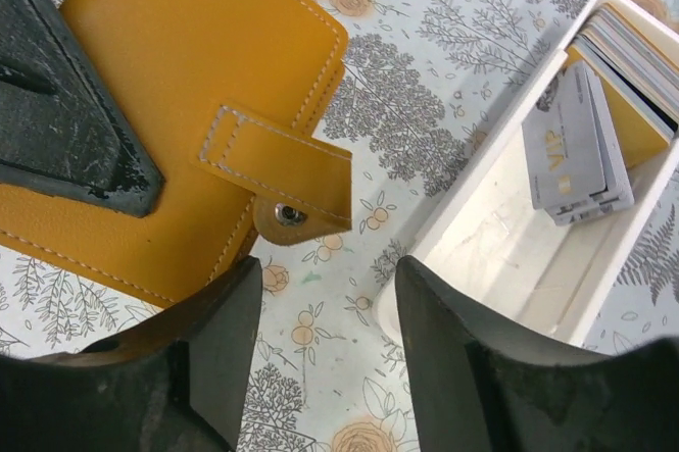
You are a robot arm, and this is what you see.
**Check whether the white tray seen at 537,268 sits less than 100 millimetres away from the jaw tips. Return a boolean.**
false

